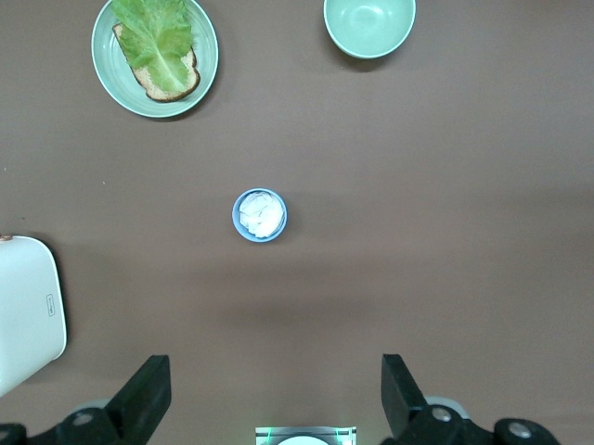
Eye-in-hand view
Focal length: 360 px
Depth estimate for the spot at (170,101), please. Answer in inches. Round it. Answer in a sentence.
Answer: The camera's distance to the spot at (170,101) comes out to 23 inches.
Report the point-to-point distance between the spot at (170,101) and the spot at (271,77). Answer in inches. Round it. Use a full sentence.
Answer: The 3D distance between the spot at (170,101) and the spot at (271,77) comes to 7 inches.
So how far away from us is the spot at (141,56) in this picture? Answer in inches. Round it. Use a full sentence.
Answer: From the viewpoint of this photo, the spot at (141,56) is 22 inches away.
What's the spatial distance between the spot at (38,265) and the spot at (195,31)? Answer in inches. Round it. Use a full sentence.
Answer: The direct distance between the spot at (38,265) and the spot at (195,31) works out to 18 inches.
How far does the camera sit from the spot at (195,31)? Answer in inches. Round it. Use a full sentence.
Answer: From the viewpoint of this photo, the spot at (195,31) is 22 inches away.
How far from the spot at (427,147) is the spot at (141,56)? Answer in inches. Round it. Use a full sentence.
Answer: The spot at (427,147) lies at a distance from the spot at (141,56) of about 19 inches.
